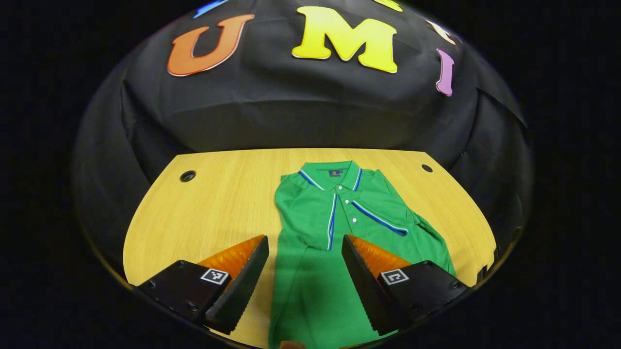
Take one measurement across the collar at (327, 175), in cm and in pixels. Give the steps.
Actual size ≈ 15.3 cm
Opposite edges: (302, 176), (360, 175)
Size in the image = sqrt((360 - 302)^2 + (176 - 175)^2) = 58 px
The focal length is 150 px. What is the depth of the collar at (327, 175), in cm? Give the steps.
Distance from the camera = focal length * actual size / size in the image = 150 * 15.3 / 58 = 39.6 cm
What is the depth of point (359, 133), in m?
0.50
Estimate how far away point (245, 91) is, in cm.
35.9
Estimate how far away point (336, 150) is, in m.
0.52
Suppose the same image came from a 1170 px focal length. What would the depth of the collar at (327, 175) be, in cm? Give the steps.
Distance from the camera = focal length * actual size / size in the image = 1170 * 15.3 / 58 = 308.6 cm
